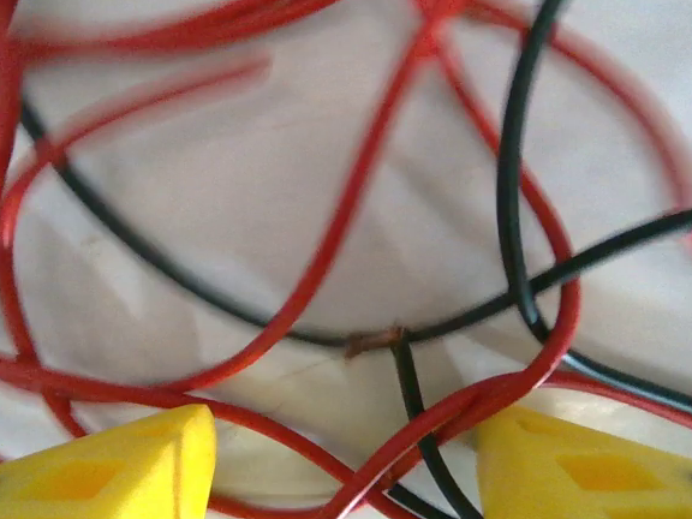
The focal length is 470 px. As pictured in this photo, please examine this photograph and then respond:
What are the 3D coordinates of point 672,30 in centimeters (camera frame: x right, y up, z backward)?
(5.4, 3.8, -7.9)

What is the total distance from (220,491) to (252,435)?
0.015 metres

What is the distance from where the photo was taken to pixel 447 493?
3.42 inches

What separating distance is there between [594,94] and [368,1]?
0.042 metres

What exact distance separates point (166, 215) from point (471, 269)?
0.189 feet

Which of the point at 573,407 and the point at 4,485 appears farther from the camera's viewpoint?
the point at 573,407

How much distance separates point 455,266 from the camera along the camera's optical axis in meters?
0.088

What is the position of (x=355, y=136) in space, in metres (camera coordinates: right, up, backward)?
(0.002, 0.022, -0.084)

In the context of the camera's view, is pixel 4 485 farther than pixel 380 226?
No

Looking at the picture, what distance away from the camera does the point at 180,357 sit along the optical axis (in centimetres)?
9.3

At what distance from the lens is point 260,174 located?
85mm

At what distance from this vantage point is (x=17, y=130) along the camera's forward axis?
0.085 meters

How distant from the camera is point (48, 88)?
83mm

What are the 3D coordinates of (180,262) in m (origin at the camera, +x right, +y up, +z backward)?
(-0.031, -0.001, -0.089)

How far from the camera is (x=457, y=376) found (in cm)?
9.1

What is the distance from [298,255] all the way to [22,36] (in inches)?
2.49

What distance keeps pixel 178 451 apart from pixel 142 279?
3.3cm

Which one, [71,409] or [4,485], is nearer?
[4,485]

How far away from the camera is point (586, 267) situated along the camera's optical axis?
0.082 metres

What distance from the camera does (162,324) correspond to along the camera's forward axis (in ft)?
0.300

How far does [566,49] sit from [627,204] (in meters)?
0.029
